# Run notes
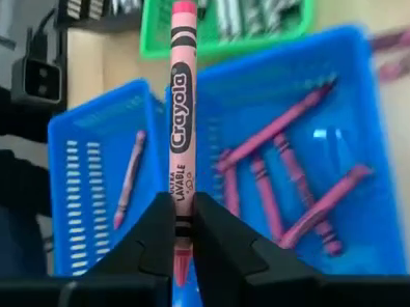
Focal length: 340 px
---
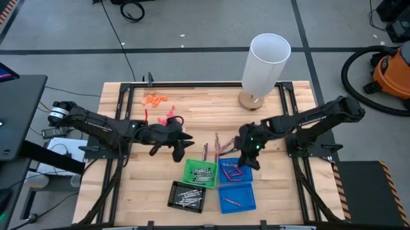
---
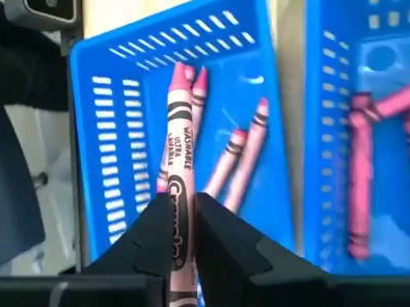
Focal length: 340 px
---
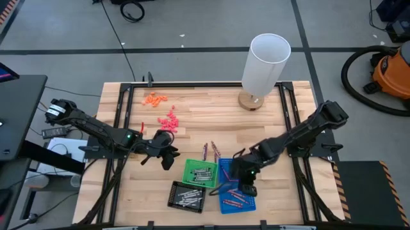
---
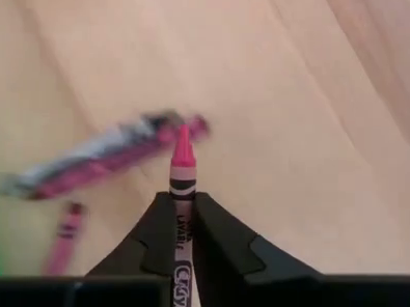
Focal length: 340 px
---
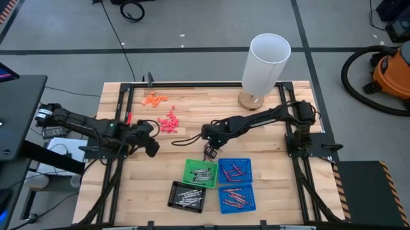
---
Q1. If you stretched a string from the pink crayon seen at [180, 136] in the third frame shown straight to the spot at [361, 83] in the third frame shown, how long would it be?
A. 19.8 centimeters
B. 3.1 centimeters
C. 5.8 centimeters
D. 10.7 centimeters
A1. D

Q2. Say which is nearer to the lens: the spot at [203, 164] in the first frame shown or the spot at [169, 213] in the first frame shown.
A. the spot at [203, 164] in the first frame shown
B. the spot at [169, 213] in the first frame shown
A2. B

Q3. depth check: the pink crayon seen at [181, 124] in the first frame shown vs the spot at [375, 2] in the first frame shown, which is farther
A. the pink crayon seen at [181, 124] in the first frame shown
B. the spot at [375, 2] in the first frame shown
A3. B

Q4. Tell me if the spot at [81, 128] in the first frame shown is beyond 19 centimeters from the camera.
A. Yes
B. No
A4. A

